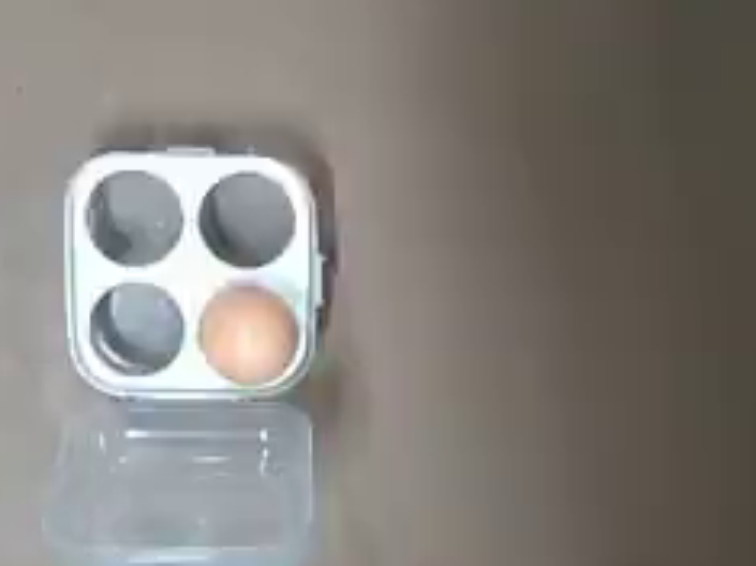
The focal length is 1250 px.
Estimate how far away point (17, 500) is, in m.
0.576
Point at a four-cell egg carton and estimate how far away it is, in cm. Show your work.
Pixel: (184, 483)
Endpoints: (75, 365), (303, 375)
Size in the image = sqrt((303 - 75)**2 + (375 - 365)**2) = 228 px
Real size ~ 9.8 cm
Distance from the camera = focal length * real size / size in the image = 1250 * 9.8 / 228 = 53.7 cm
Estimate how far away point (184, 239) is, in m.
0.525
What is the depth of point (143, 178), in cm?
52.0
